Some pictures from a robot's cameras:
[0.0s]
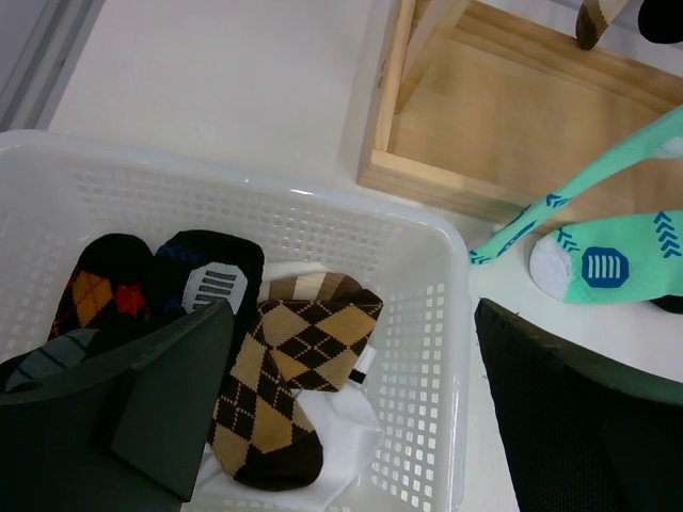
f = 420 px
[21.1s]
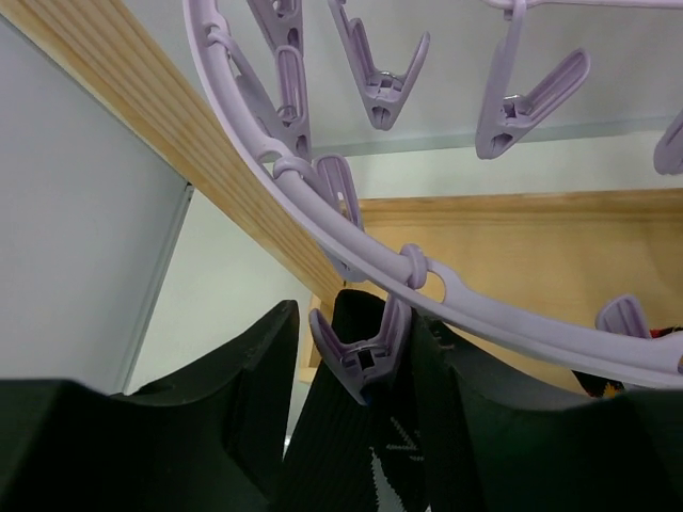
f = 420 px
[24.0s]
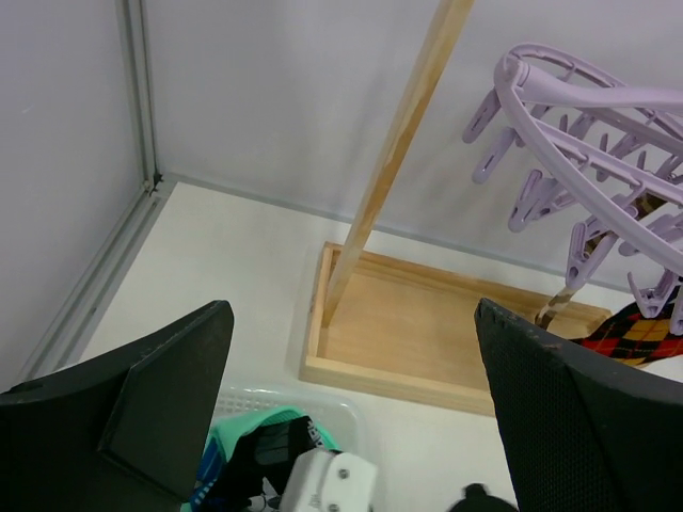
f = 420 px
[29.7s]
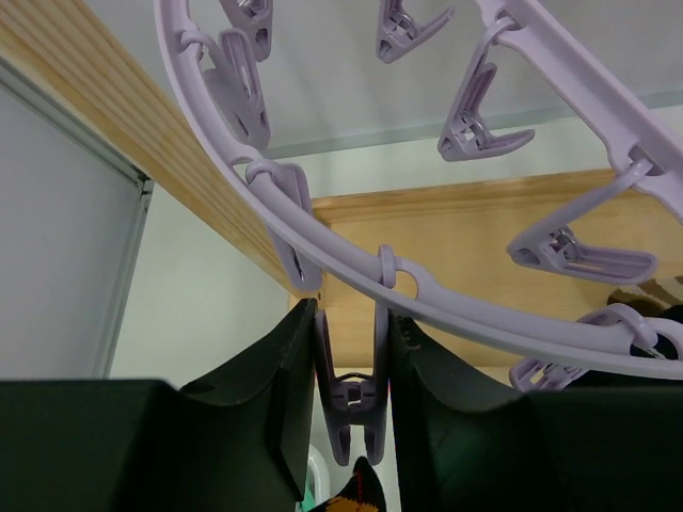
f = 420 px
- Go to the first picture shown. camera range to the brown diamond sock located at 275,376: 0.34 m
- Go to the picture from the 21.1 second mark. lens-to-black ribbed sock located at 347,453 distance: 0.15 m
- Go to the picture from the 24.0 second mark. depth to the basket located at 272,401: 0.48 m
